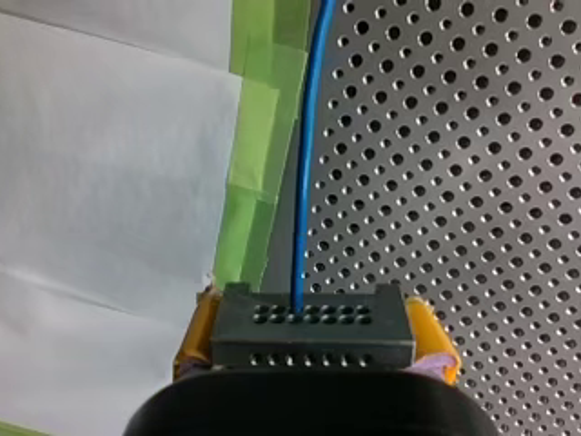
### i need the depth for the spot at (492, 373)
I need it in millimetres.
442

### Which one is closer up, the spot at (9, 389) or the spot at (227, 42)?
spot at (227, 42)

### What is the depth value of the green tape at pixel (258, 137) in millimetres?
392

